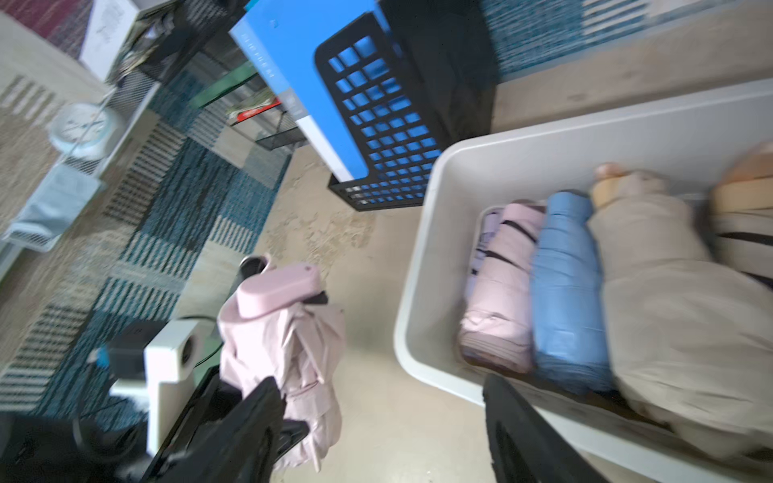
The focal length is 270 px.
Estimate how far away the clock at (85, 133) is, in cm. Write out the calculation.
Physical size ~ 10.2 cm
Endpoints: (79, 158), (93, 104)
Size in the image = sqrt((93 - 79)**2 + (158 - 104)**2) = 56 px
Distance from the camera = focal length * physical size / size in the image = 270 * 10.2 / 56 = 49.2 cm
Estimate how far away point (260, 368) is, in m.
0.180
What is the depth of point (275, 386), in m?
0.092
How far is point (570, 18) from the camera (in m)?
0.399
